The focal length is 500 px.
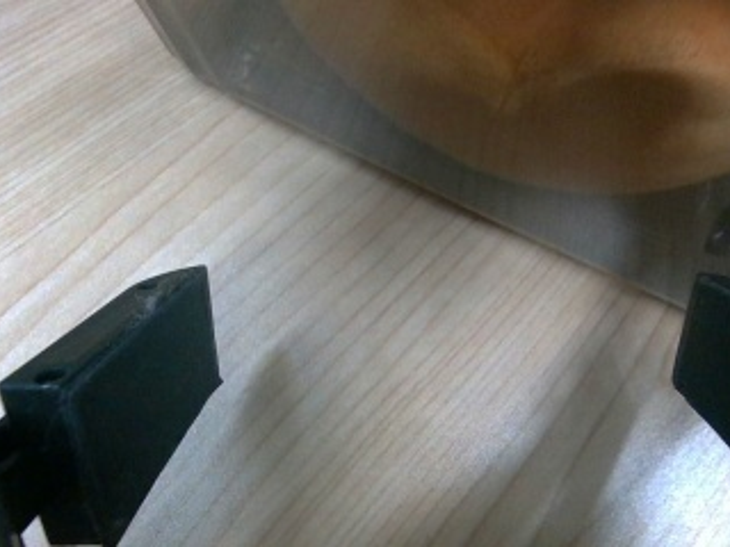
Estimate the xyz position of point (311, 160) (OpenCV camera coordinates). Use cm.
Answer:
(-1.4, -3.0, 13.2)

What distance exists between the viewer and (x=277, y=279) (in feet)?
0.40

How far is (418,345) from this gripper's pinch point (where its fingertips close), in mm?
10

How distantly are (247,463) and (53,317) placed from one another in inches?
2.26

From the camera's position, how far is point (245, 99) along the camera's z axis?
137mm

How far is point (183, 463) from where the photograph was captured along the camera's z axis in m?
0.11

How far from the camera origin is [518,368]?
110mm

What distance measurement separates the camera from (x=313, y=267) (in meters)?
0.12

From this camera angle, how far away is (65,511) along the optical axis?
64 millimetres

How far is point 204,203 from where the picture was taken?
0.13 metres

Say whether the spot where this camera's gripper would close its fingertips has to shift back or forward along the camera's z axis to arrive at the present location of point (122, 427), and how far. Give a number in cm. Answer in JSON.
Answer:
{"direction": "back", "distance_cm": 4.3}

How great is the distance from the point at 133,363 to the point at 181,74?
4.05 inches

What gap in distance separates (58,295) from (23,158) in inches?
1.65

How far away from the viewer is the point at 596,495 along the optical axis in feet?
0.33

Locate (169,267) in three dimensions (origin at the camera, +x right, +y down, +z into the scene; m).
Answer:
(-0.047, -0.001, 0.123)

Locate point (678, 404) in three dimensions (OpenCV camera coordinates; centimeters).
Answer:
(7.1, 3.0, 10.6)

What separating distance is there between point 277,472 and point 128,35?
13.1 centimetres

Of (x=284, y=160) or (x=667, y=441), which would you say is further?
(x=284, y=160)

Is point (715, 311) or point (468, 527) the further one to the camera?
point (468, 527)

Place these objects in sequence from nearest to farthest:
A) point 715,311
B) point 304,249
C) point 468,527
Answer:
point 715,311, point 468,527, point 304,249

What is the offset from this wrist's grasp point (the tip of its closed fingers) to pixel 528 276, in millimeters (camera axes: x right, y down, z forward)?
(22, -7, 6)

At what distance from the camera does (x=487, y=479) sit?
102 mm

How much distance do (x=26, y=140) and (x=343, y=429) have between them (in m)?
0.11

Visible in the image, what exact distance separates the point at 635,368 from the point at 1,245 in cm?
15.4

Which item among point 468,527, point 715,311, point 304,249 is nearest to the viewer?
point 715,311

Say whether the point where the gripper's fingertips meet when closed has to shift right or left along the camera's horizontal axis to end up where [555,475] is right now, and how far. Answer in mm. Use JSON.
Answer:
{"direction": "right", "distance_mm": 23}

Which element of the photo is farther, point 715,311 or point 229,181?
point 229,181
